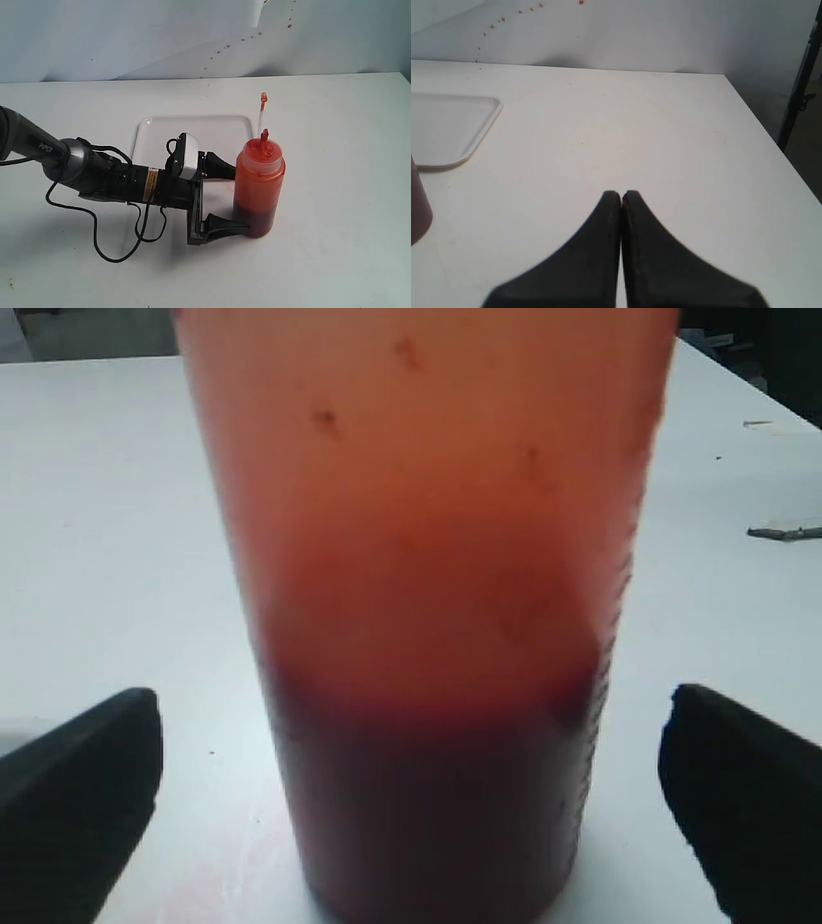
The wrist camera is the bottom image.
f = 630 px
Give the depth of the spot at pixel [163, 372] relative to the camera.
Looks like 48.8cm.

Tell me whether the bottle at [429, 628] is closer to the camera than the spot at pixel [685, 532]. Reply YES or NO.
YES

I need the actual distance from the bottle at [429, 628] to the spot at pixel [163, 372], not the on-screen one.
~47.9cm

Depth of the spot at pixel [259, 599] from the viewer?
Around 9.3cm.

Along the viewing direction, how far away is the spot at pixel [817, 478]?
Looks like 31.0cm.

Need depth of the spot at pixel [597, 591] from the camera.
I'd estimate 9.2cm.

